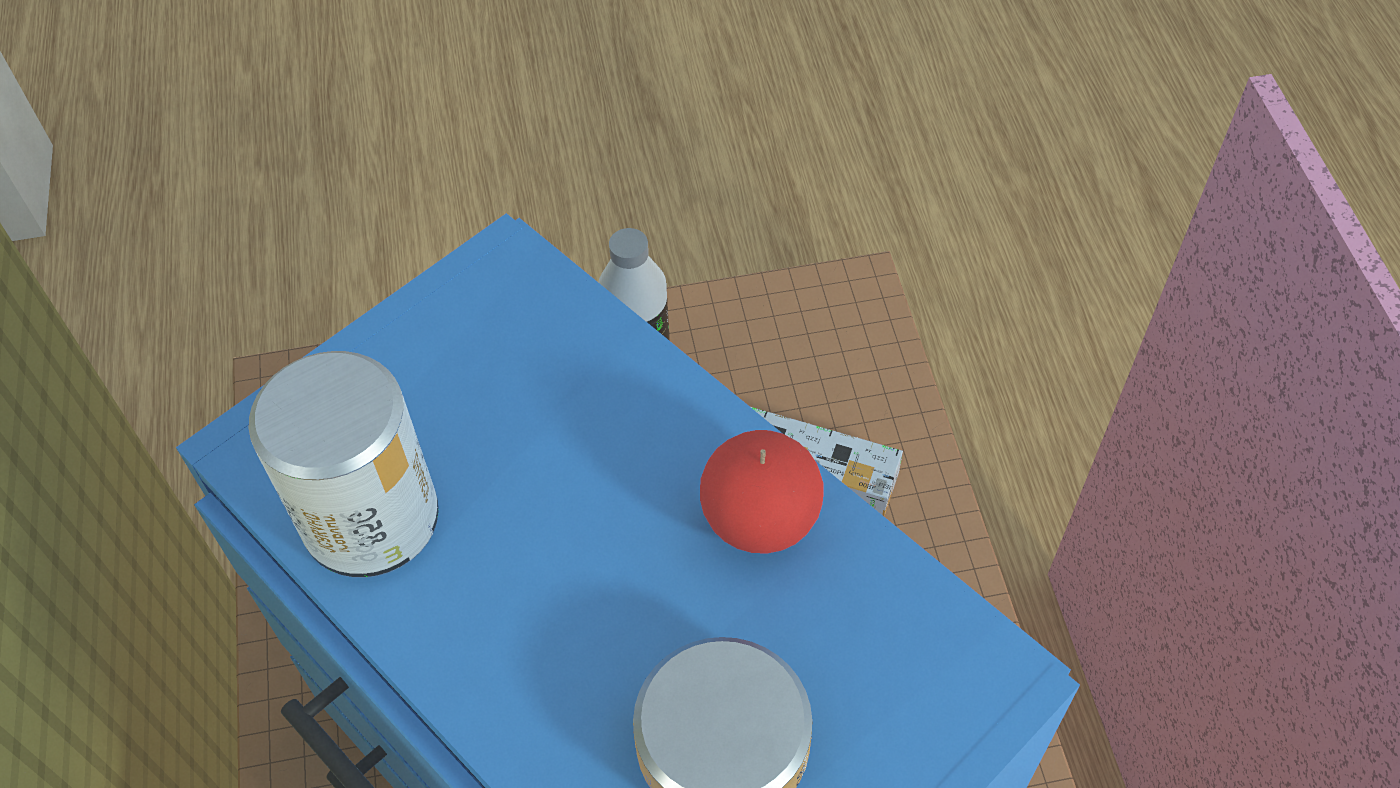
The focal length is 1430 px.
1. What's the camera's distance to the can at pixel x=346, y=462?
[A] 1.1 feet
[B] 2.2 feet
[B] 2.2 feet
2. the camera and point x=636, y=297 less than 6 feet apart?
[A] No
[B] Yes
[B] Yes
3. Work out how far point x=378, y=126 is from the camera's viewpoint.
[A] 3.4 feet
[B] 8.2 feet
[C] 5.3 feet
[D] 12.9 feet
[B] 8.2 feet
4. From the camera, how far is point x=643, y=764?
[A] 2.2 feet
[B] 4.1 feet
[A] 2.2 feet
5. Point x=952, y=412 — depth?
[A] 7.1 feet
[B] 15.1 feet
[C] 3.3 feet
[A] 7.1 feet
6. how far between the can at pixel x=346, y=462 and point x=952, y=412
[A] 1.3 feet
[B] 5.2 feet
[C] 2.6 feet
[B] 5.2 feet
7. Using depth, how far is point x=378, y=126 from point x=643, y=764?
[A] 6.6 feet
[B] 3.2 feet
[A] 6.6 feet
